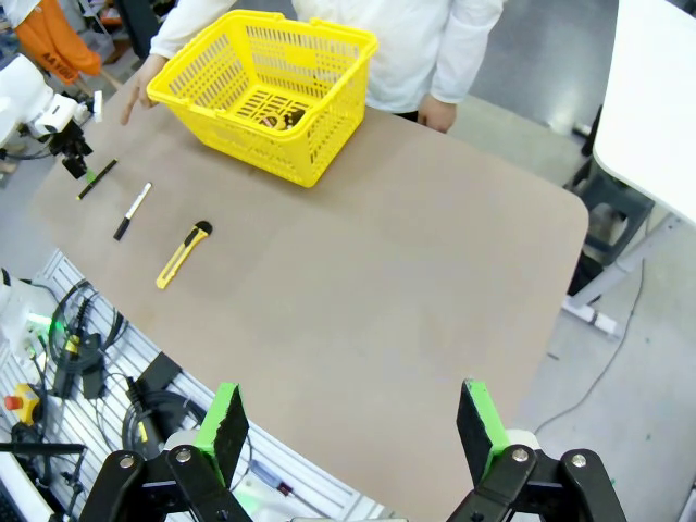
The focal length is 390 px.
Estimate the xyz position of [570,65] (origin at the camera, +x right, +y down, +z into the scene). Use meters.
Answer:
(1.369, -1.259, 1.938)

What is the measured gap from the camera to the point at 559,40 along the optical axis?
2027 millimetres

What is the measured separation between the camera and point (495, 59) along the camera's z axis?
198.1 centimetres

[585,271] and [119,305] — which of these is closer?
[119,305]

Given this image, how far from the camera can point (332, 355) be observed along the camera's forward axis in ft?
1.864

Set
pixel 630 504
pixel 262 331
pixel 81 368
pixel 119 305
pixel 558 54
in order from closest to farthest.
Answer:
pixel 262 331
pixel 119 305
pixel 81 368
pixel 630 504
pixel 558 54

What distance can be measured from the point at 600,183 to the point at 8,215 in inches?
136.53

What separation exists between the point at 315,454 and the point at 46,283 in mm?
877

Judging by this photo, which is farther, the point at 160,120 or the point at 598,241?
the point at 598,241

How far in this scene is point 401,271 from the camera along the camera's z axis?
1.982 feet

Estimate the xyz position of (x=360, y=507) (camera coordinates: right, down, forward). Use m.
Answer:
(0.021, 0.413, 0.603)

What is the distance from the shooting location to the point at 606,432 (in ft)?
4.062

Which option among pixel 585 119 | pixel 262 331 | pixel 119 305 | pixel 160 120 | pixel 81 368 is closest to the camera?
pixel 262 331

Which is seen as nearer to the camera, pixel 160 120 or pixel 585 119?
pixel 160 120

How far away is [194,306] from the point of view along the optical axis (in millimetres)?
625

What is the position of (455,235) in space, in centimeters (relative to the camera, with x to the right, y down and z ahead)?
(17.0, -5.5, 61.5)

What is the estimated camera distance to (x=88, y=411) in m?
0.721

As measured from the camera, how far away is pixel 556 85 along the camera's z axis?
74.20 inches

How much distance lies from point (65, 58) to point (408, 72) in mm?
2412

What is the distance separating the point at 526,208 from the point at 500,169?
0.287ft

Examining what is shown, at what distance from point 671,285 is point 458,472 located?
5.422 ft

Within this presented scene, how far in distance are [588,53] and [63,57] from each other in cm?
340.6

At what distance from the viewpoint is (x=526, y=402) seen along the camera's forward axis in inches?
52.56
